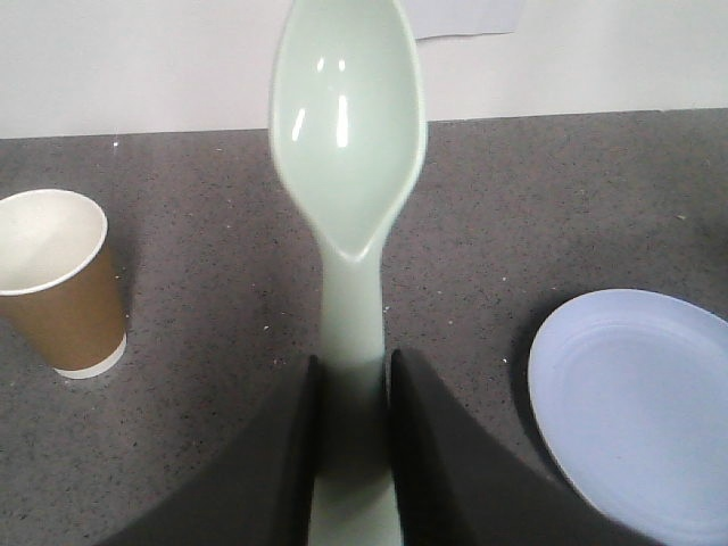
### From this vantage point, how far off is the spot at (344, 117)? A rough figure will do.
0.13 metres

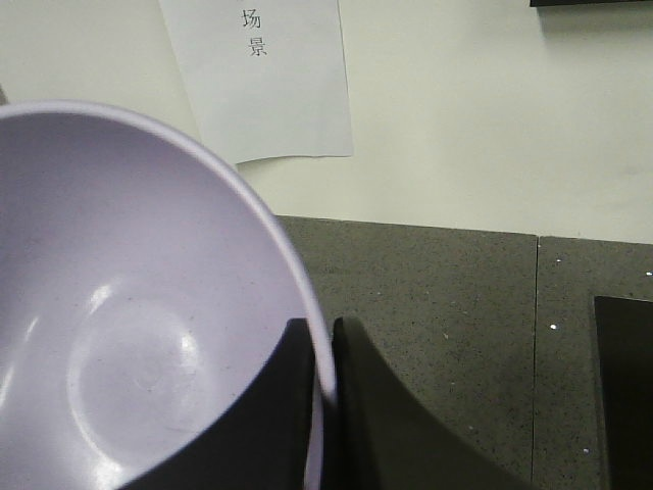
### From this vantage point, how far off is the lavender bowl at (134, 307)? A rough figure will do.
0.17 metres

